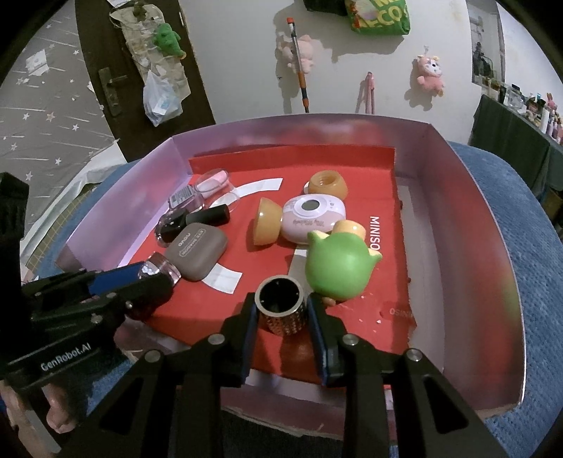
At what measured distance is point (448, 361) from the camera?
83 mm

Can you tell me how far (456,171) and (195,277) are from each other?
0.682 feet

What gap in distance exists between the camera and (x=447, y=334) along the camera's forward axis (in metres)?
0.096

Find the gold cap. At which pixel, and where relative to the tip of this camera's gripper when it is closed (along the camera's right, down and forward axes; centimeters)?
(280, 305), offset (-0.2, 0.0, -0.3)

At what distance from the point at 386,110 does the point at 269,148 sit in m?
1.242

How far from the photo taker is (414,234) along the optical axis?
152 mm

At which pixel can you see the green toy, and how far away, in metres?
(338,262), 0.110 metres

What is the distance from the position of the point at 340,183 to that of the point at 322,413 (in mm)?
168

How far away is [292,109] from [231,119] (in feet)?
1.510

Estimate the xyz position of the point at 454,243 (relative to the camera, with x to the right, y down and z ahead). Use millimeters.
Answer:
(116, 0, 111)

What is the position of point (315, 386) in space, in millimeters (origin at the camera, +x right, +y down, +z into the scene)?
(18, 78, 99)

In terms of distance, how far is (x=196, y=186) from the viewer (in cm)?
22.3

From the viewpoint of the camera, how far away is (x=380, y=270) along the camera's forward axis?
0.450 feet

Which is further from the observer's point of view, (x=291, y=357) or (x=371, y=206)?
(x=371, y=206)

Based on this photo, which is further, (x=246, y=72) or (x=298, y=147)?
(x=246, y=72)

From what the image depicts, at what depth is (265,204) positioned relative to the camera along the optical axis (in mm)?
159

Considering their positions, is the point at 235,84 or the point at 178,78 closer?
the point at 178,78

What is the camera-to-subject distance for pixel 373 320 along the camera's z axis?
0.116 metres

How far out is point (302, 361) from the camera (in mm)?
110
